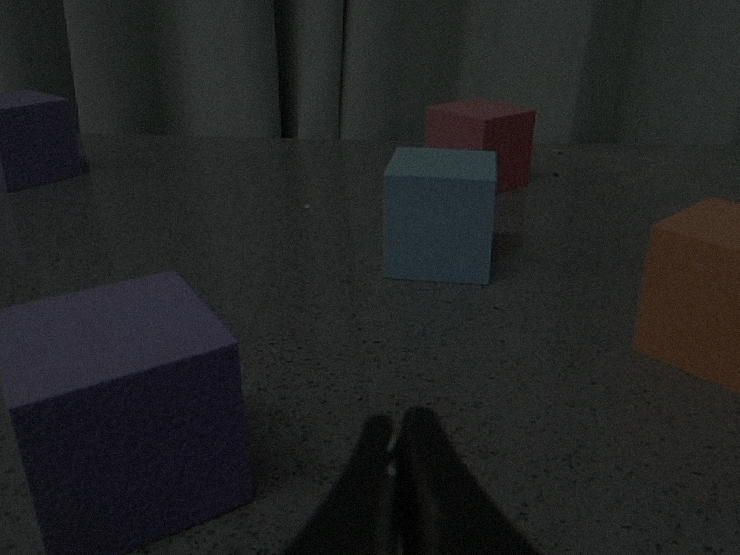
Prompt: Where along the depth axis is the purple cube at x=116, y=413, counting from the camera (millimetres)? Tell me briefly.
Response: Around 188 mm.

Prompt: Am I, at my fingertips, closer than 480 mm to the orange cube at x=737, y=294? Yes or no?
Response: yes

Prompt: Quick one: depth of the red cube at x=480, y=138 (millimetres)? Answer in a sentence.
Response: The red cube at x=480, y=138 sits about 504 mm away.

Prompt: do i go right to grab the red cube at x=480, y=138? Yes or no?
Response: yes

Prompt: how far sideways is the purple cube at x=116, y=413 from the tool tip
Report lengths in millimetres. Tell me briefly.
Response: Around 80 mm to the left.

